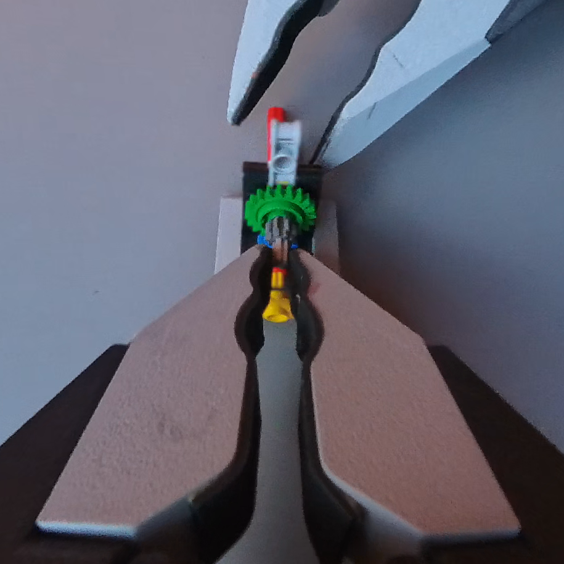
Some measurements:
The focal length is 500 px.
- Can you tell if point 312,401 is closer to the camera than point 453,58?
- yes
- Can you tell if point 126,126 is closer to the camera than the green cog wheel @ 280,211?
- no
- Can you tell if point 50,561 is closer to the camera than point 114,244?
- yes
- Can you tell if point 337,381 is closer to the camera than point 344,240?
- yes
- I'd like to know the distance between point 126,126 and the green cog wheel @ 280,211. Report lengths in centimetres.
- approx 8.0 cm
